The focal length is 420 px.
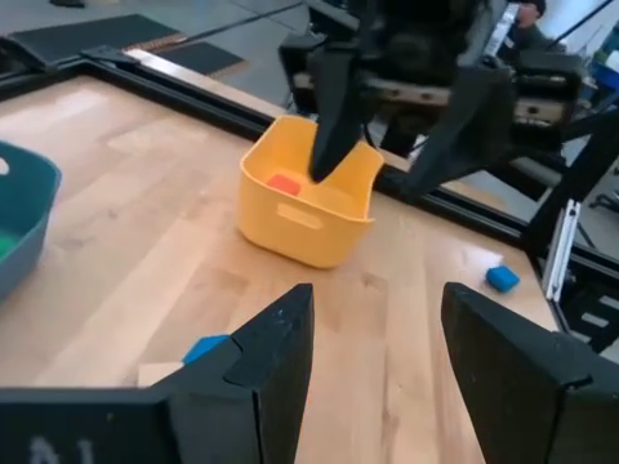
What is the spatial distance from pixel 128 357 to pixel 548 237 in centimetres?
58.2

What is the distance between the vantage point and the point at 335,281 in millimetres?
431

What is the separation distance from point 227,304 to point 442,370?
205 mm

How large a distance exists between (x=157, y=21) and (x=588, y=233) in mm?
3820

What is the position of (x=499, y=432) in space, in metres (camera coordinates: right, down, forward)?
(0.035, 0.037, 0.074)

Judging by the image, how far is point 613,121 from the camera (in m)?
0.52

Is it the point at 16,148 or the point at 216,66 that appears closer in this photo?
the point at 16,148

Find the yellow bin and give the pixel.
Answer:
(307, 193)

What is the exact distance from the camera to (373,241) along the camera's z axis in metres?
0.51

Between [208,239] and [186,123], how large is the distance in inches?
9.68

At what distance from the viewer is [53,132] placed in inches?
18.68

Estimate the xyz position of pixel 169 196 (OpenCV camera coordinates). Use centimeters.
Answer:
(-14.7, -3.7, 45.2)

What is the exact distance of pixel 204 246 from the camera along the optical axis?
0.41 m

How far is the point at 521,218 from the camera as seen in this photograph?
685 millimetres

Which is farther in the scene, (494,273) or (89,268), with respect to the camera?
(494,273)

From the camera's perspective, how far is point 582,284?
0.64 meters

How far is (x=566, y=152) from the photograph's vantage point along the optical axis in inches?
29.71

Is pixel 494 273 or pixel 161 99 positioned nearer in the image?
pixel 494 273
